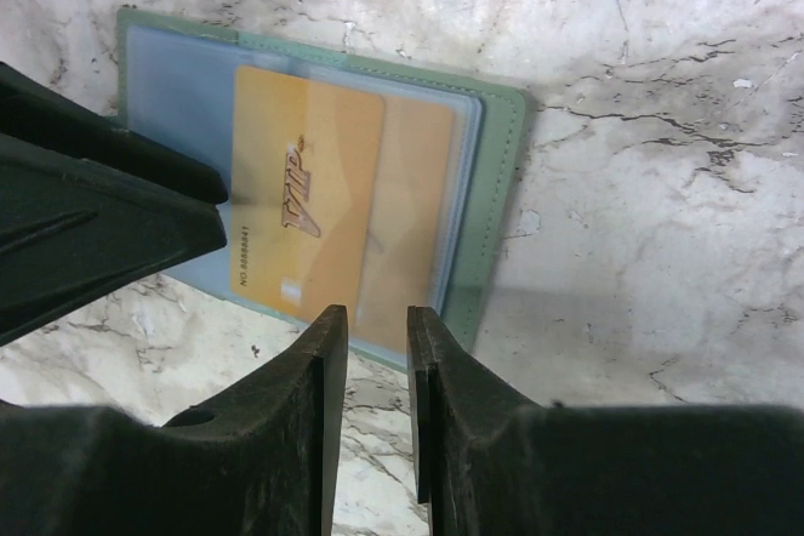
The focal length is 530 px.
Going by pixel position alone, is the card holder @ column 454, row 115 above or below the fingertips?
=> above
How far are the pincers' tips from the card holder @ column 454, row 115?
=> 62 mm
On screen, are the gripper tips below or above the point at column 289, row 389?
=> above
